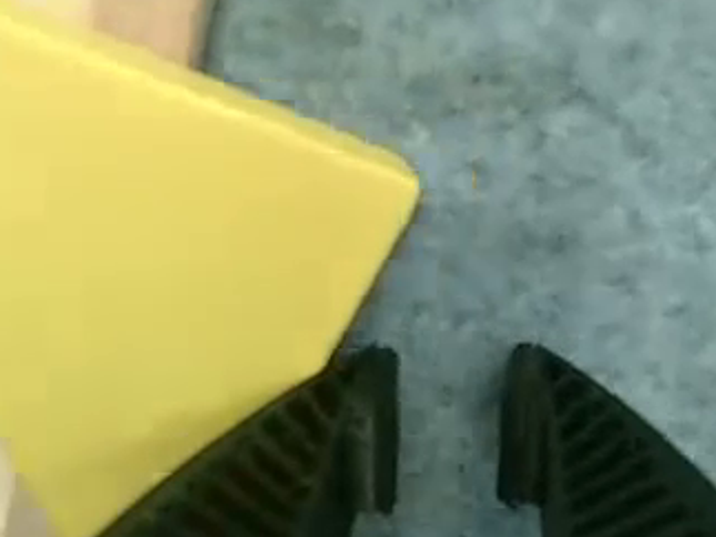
i need the depth for the surface at x=291, y=380
11.4 cm
Given 17 cm, is the surface at x=502, y=14 nearer the camera than that? Reply YES or NO.
YES
Distance of the surface at x=138, y=309 from the lens?
11.0 cm
